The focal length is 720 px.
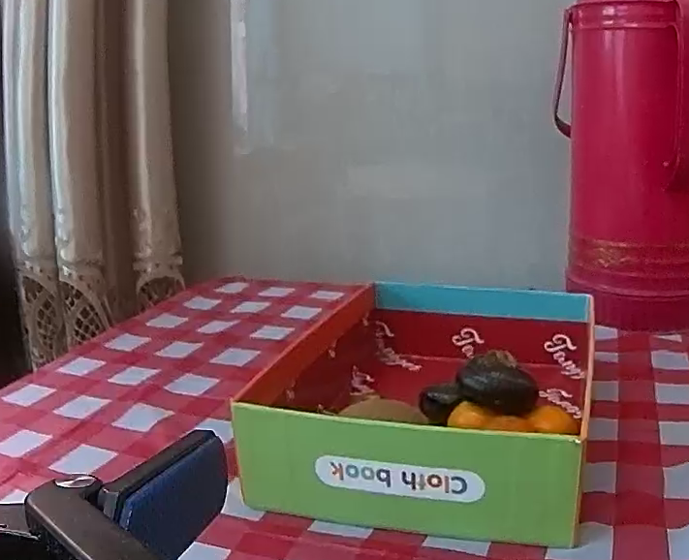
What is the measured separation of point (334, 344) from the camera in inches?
19.07

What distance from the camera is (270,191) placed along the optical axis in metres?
0.863

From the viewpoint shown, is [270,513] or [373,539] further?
[270,513]

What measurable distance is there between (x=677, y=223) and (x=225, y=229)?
0.542 metres

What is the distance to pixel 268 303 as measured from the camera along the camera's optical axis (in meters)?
0.739

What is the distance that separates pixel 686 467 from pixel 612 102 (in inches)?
13.03

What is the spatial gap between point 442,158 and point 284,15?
0.255 metres

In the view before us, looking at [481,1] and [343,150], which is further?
[343,150]

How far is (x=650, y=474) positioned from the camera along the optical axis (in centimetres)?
36.1

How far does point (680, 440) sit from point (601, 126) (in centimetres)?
29.9

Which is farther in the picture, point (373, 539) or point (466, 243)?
point (466, 243)

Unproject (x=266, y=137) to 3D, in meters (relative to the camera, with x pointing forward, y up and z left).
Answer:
(0.851, 0.169, 0.096)

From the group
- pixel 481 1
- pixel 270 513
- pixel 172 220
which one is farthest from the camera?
pixel 172 220

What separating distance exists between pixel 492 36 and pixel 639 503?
1.800 feet

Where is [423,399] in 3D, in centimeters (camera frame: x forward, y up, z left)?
(43.1, -7.2, -4.7)

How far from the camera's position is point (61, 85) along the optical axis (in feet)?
2.455

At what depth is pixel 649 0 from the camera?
52.4cm

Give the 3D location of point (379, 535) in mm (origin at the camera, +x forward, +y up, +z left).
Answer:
(331, -122, -14)

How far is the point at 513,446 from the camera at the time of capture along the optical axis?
0.982 feet

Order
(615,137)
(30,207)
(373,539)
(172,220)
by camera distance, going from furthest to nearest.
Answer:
(172,220)
(30,207)
(615,137)
(373,539)

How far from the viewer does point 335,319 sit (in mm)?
491

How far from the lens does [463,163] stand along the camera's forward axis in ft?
2.533

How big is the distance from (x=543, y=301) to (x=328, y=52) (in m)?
0.429
